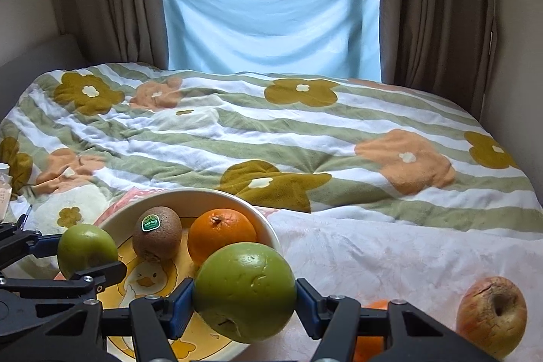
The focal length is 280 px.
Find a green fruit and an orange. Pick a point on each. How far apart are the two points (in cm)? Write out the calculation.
Green fruit: pixel (244, 294), depth ≈ 11.3 cm
Orange: pixel (221, 227), depth ≈ 23.4 cm
Offset in the image plane ≈ 2.9 cm
Depth offset = 23.4 − 11.3 = 12.1 cm
Total distance = √(offset in the image plane² + depth offset²) = √(2.9² + 12.1²) = 12.4 cm
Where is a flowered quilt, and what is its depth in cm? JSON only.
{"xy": [343, 148], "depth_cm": 71.2}
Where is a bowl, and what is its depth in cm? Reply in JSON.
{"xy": [200, 342], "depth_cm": 21.1}
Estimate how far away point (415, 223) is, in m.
0.528
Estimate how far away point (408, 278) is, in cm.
23.4
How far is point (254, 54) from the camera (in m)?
1.300
